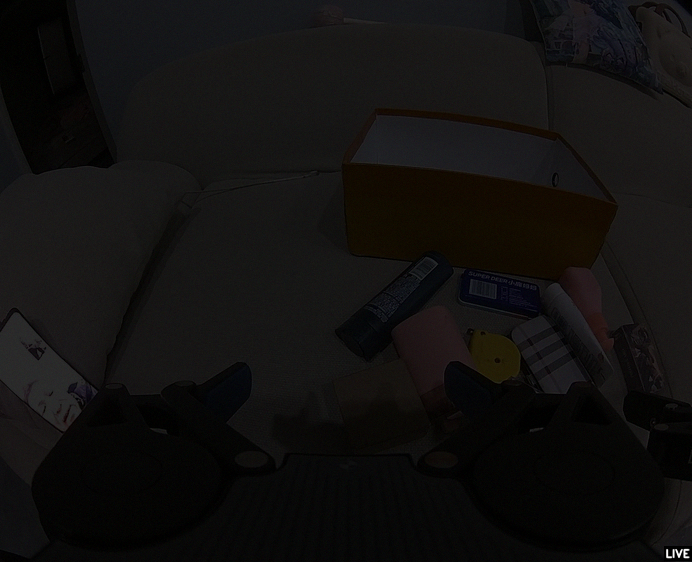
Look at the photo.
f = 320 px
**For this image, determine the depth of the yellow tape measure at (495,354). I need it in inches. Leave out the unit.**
10.2

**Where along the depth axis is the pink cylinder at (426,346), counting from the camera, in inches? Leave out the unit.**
9.5

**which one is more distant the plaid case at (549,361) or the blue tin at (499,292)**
blue tin

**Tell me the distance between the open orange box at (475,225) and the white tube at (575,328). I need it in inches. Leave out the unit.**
5.6

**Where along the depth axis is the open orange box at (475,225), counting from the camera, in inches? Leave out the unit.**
11.9

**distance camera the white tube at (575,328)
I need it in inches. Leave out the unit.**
9.6

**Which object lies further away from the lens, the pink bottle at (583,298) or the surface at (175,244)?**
surface at (175,244)

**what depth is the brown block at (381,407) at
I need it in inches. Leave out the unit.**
8.7

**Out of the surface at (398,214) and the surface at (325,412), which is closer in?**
surface at (325,412)

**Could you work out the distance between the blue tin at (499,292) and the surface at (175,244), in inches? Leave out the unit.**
17.9

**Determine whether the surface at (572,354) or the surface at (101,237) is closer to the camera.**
surface at (572,354)

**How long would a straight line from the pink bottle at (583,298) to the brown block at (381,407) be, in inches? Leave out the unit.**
9.2

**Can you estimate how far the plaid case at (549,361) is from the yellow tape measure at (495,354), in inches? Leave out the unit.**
2.1

